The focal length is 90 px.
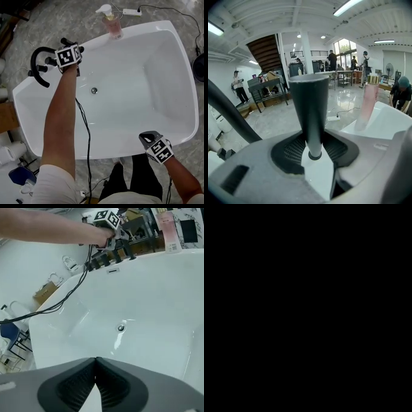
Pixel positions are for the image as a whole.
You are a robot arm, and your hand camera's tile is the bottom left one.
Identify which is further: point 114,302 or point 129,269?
point 114,302

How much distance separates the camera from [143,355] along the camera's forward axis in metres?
0.544

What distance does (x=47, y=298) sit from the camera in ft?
6.503

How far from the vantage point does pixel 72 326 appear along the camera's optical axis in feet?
3.503

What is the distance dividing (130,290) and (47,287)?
207.2 centimetres

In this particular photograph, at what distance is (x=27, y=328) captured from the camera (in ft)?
7.651

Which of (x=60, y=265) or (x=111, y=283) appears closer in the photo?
(x=111, y=283)

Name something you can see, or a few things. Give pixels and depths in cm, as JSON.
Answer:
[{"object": "bathtub", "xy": [175, 301], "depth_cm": 44.1}]

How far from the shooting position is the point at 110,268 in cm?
61.6

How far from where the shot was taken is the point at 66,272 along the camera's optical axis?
3.025 meters

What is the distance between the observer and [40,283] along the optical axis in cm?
248.3

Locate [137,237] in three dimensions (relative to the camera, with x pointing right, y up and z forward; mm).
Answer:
(979, 1990, 2054)

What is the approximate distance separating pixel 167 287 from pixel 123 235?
349mm

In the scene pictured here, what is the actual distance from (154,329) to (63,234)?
2.351 feet

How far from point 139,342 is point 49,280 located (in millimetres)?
2870

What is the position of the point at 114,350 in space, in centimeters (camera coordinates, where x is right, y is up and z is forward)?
(10.4, -31.4, 67.4)

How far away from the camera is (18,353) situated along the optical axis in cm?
176.7

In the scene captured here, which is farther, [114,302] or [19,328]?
[19,328]
